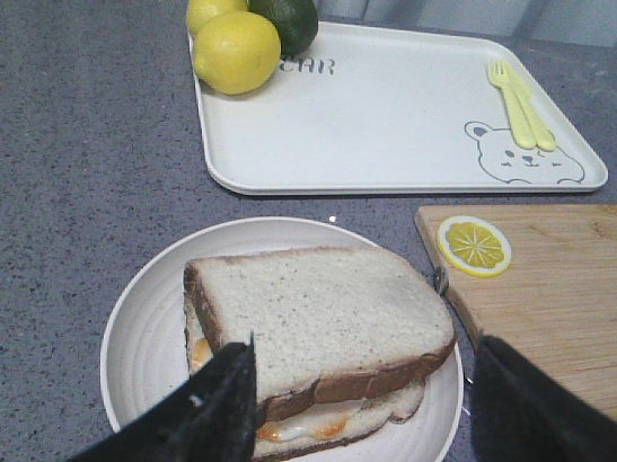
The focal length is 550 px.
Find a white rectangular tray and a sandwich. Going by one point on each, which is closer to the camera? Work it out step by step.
White rectangular tray: at (379, 109), depth: about 54.0 cm
Sandwich: at (350, 329), depth: about 29.5 cm
Compare the depths: 29.5 < 54.0
Closer to the camera: sandwich
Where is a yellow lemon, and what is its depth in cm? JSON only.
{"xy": [196, 21], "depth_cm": 50.2}
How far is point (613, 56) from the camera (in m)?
0.78
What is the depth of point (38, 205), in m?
0.37
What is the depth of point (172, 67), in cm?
50.7
